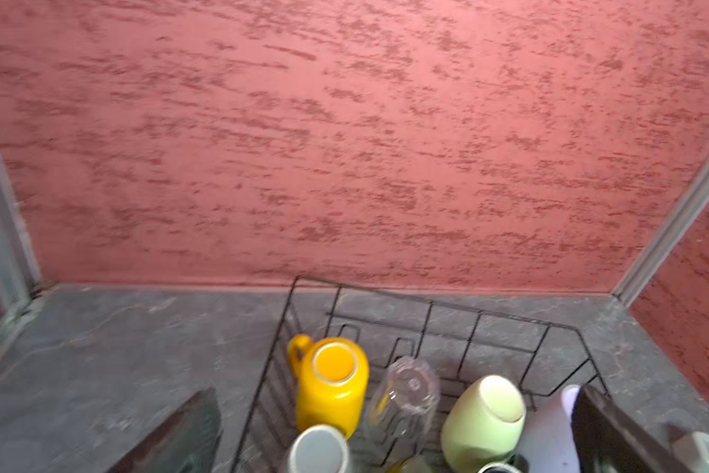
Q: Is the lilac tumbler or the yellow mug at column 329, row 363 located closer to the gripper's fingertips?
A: the yellow mug
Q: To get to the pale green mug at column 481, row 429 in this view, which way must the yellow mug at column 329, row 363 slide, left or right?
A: right
